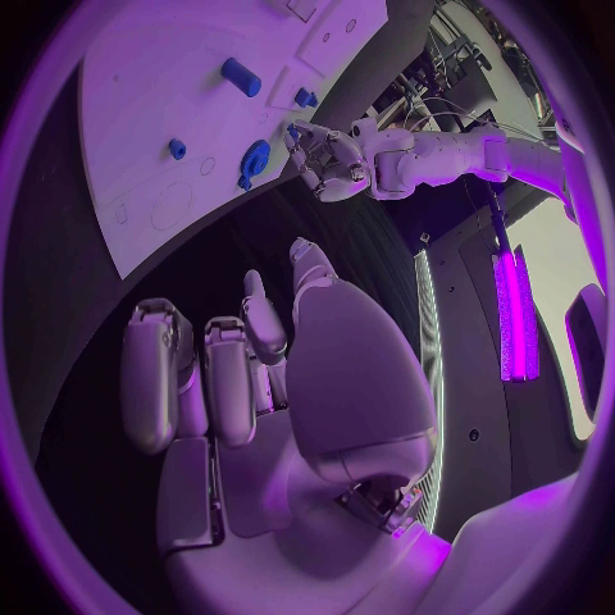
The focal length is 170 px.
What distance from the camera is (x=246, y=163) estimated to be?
0.24 m

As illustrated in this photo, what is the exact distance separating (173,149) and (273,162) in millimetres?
277

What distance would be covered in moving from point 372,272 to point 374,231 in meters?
0.58

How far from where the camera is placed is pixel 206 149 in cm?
16.1

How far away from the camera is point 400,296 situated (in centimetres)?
182.3

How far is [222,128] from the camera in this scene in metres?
0.15

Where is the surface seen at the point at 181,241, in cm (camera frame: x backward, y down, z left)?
(-25.5, -9.3, 21.6)

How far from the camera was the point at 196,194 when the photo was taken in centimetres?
20.6

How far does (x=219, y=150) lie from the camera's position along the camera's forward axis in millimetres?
181

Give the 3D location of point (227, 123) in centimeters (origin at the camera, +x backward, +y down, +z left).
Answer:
(-15.5, -18.1, 9.3)

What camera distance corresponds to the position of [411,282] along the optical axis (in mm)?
2359

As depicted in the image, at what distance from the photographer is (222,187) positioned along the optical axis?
249 millimetres

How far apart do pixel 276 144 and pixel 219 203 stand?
145 mm

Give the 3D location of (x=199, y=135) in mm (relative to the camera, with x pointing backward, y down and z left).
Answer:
(-135, -153, 115)

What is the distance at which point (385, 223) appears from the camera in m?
2.17
